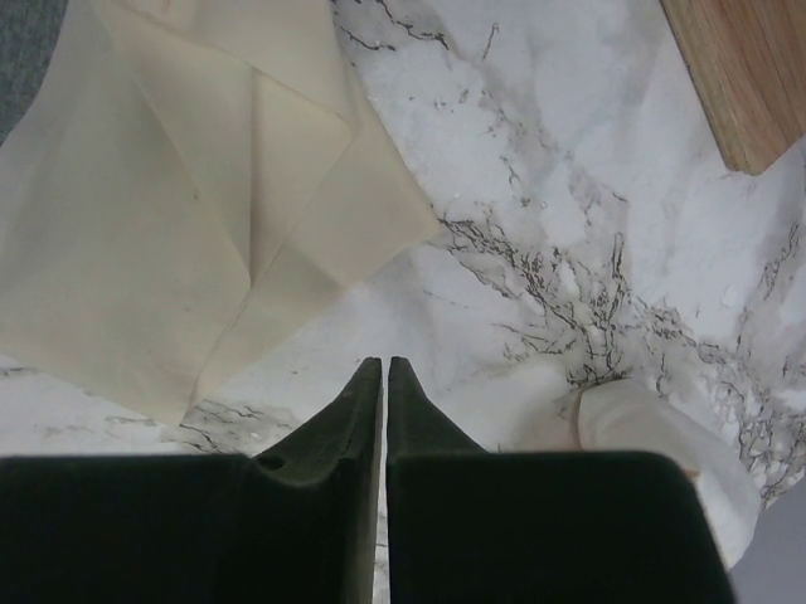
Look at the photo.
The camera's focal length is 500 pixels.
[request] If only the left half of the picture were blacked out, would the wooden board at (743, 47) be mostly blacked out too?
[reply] No.
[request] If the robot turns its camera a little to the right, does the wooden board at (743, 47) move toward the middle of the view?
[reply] Yes.
